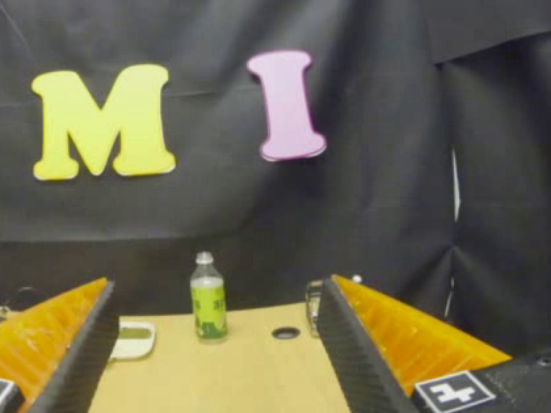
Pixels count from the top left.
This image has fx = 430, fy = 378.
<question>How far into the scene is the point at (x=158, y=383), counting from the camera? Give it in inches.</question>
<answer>24.8</answer>
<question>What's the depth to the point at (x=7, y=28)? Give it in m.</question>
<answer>0.851</answer>
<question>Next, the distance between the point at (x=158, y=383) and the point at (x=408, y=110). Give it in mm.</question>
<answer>913</answer>
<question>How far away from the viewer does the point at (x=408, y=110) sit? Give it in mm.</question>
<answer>1046</answer>
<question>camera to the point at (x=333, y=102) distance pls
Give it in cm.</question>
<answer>103.5</answer>
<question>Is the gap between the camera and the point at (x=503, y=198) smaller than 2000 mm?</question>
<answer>yep</answer>
